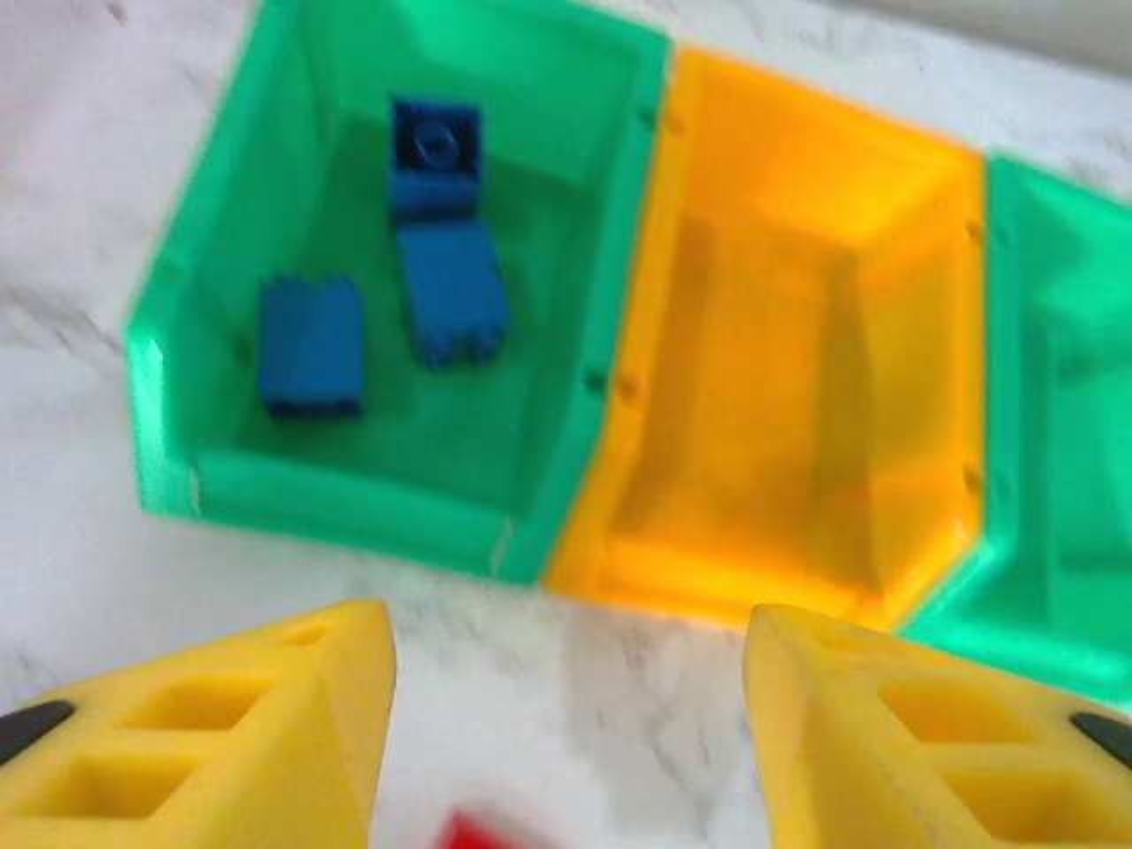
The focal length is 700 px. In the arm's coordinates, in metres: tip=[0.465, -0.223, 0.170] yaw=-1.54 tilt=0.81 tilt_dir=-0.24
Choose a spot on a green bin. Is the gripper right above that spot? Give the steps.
Green bin: at (197, 481)
Where the gripper would land: (451, 613)
Offset right in the picture ≈ -0.078 m
Offset up in the picture ≈ 0.035 m
Picture right, in the arm's axes = (cos(yaw), sin(yaw)) = (cos(-1.54), sin(-1.54)) = (0.031, -1.000)
Picture up, in the arm's axes = (-sin(yaw), cos(yaw)) = (1.000, 0.031)
Move = offset right * picture right + offset up * picture up = -0.078 * (0.031, -1.000) + 0.035 * (1.000, 0.031) = (0.033, 0.079) m
Goal = tip + move = (0.465, -0.223) + (0.033, 0.079) = (0.498, -0.144) m
Length of the move = sqrt(0.033^2 + 0.079^2) = 0.086 m
Lined up (within 0.02 m)? 0.086 >= 0.02, so no
